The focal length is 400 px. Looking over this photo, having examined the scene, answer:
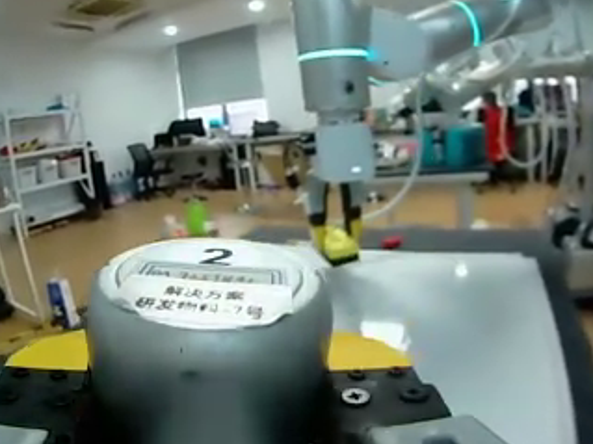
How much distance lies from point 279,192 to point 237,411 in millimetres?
5199

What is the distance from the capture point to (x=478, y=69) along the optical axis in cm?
141.3

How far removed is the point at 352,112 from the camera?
51.7 cm

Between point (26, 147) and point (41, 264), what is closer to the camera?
point (41, 264)

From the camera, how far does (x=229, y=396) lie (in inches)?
2.59

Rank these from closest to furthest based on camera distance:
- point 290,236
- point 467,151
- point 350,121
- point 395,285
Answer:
point 350,121 < point 395,285 < point 290,236 < point 467,151

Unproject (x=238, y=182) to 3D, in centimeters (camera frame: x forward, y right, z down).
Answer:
(526.5, -77.6, -52.5)

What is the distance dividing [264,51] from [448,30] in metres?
5.267

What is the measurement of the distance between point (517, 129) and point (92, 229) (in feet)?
16.824

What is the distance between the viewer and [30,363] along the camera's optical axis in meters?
0.074

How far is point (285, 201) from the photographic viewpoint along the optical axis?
4701 mm

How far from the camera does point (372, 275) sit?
639mm

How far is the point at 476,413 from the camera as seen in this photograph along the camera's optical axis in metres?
0.308

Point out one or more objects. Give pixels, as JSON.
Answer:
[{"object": "probe", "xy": [207, 300]}]

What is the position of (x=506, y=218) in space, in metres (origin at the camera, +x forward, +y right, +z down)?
(3.026, 1.802, 0.030)

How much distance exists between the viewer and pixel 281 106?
552.0 cm

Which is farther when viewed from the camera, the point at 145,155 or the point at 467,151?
the point at 145,155

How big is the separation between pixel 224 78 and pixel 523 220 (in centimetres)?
450.9
